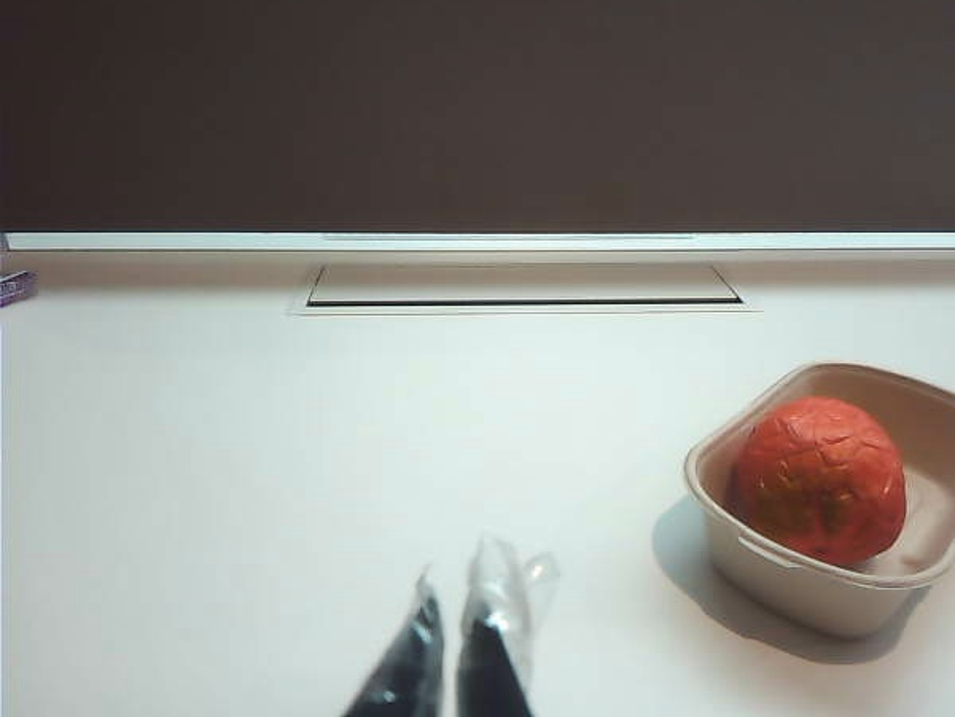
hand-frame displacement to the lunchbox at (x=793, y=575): right by 11.5 cm / down by 14.4 cm / forward by 14.3 cm
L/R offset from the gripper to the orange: right by 13.5 cm
